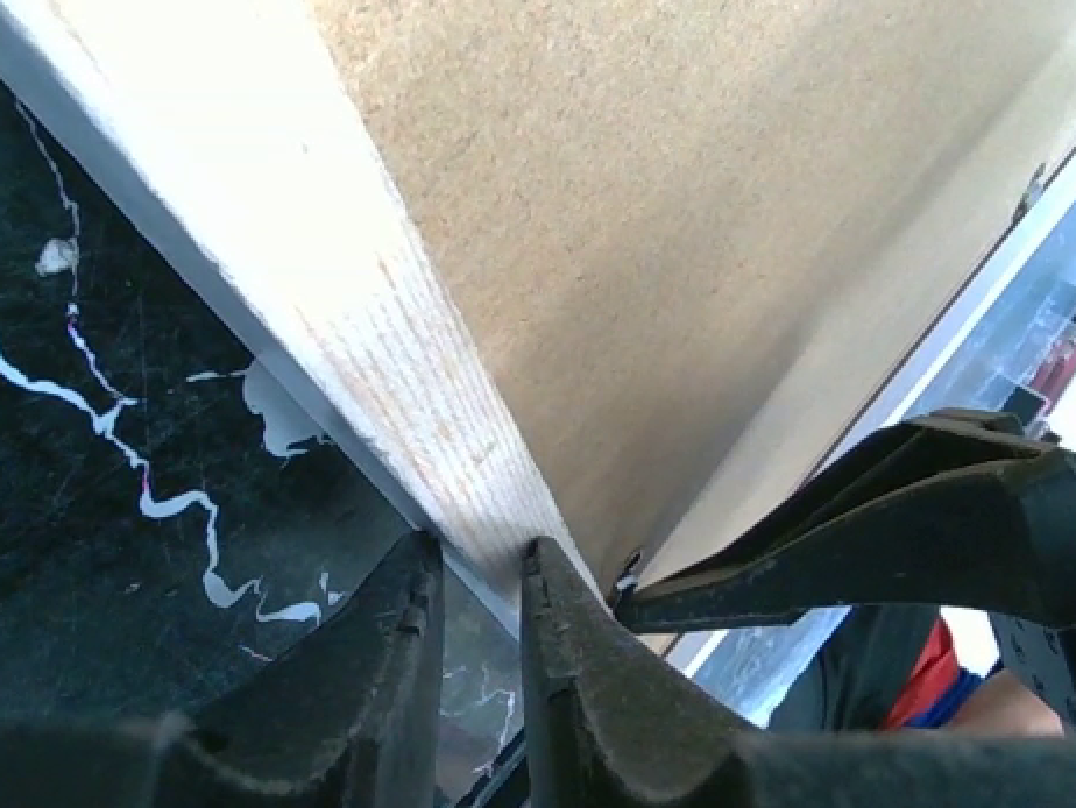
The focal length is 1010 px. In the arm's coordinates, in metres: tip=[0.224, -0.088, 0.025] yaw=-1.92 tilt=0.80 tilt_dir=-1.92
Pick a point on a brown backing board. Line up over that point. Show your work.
Brown backing board: pixel (725, 80)
Spot straight below the gripper: (423, 509)
Offset right in the image ≈ 0.061 m
Offset up in the image ≈ 0.048 m
Image right, in the arm's axes = (cos(yaw), sin(yaw)) = (cos(-1.92), sin(-1.92)) = (-0.342, -0.940)
Image up, in the arm's axes = (-sin(yaw), cos(yaw)) = (0.940, -0.342)
Move = offset right × image right + offset up × image up = 0.061 × (-0.342, -0.940) + 0.048 × (0.940, -0.342) = (0.024, -0.074) m
Goal = tip + move = (0.224, -0.088) + (0.024, -0.074) = (0.248, -0.162) m
Length of the move = √(0.024² + (-0.074)²) = 0.078 m
Lined up before the move (within 0.02 m)? 0.078 ≥ 0.02, so no
